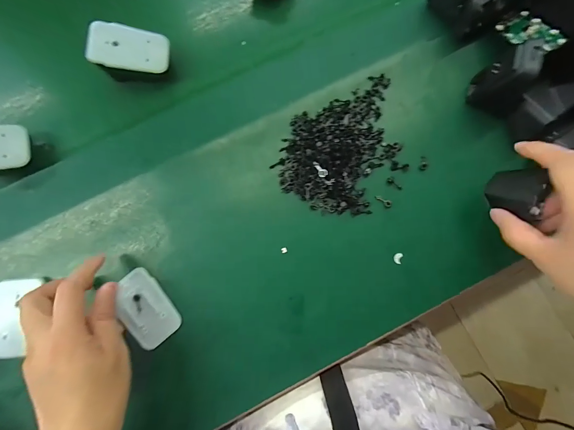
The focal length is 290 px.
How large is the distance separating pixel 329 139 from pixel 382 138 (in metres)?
0.056

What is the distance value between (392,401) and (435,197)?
200mm

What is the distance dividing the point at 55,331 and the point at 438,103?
1.283 feet

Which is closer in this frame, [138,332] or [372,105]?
[138,332]

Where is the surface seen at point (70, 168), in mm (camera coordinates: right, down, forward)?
(-242, -52, 324)

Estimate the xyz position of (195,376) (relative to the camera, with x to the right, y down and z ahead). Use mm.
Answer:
(-88, 155, 278)

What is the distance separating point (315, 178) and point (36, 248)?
0.908ft

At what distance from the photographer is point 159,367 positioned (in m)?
0.264

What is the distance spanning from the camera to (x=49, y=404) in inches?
7.54

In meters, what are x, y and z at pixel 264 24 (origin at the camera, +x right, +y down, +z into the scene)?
(-0.024, -0.211, 0.320)

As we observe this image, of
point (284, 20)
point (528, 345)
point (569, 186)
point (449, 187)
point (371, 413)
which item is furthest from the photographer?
point (528, 345)

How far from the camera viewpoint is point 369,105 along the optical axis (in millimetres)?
301

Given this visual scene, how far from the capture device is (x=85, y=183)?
1.223 ft

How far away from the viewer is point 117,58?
10.57 inches

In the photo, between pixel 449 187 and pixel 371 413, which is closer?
pixel 371 413

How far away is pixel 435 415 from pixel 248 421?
175 millimetres

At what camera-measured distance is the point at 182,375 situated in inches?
10.75

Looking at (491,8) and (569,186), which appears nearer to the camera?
(569,186)

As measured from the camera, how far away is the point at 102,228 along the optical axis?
11.04 inches

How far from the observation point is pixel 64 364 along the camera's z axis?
19.3 centimetres

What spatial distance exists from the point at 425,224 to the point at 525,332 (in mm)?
894

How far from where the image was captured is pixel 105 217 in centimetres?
28.0

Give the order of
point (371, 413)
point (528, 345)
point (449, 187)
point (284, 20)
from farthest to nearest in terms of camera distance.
point (528, 345) → point (284, 20) → point (449, 187) → point (371, 413)
